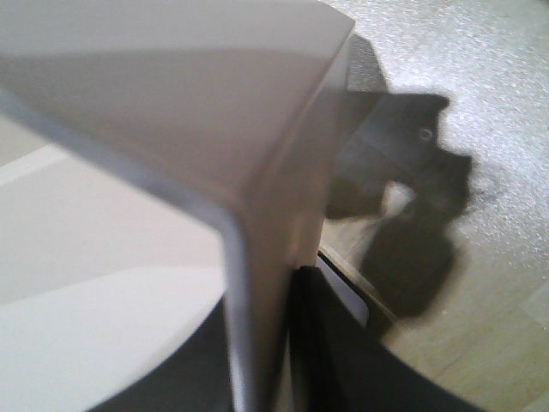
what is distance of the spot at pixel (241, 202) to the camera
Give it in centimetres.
6.6
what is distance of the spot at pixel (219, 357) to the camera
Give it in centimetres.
7.4
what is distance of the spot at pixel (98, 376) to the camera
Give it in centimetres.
25.0
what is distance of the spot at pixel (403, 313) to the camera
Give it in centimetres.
70.5
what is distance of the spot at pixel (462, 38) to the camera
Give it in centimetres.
60.0
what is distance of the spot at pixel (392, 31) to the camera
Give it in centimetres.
63.2
